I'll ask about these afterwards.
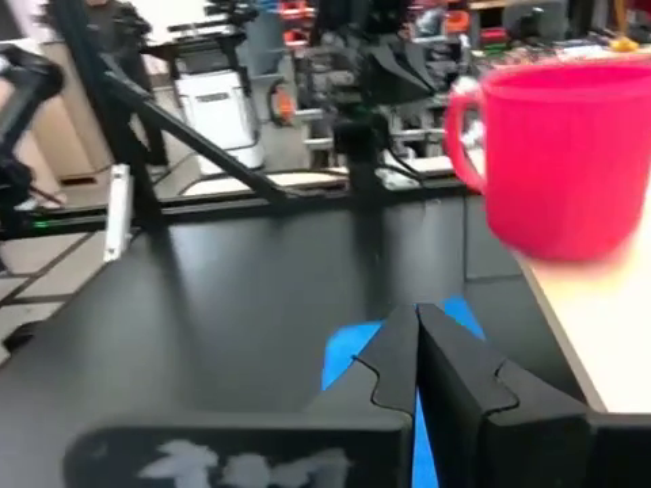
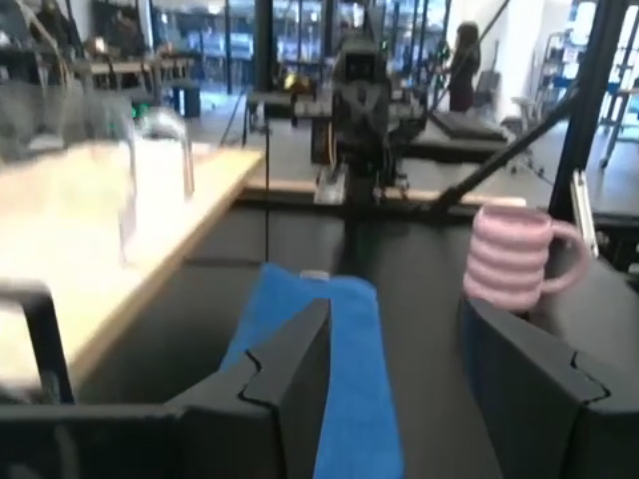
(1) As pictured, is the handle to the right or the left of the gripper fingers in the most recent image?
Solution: Right
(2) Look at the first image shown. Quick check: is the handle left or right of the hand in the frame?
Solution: Right
